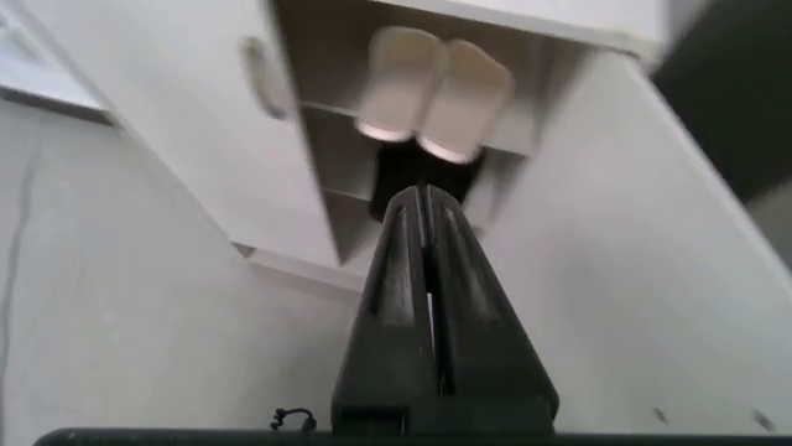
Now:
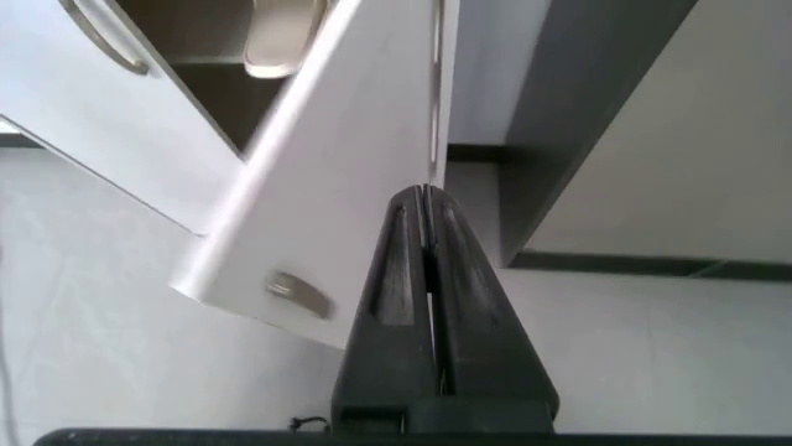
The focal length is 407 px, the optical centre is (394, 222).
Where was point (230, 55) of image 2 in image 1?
[342, 106]
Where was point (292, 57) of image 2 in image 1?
[403, 126]
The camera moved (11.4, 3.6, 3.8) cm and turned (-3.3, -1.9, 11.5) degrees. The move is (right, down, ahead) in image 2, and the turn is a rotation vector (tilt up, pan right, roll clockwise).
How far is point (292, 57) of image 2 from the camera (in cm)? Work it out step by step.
Same point in image 1: (403, 126)
Lens distortion: small
Corrected for the turn = (403, 126) rotated by (3.3, 1.9, -11.5) degrees = (395, 100)
Parallax in x = 395 - 292 = 103 px
Pixels from centre = 395 - 394 = 1 px
Depth = (focal length × move right - pixels from centre × move ahead) / parallax = (407 × 11.4 - 1 × 3.8) / 103 = (4639.8 - 3.8) / 103 = 4636 / 103 = 45.0 cm
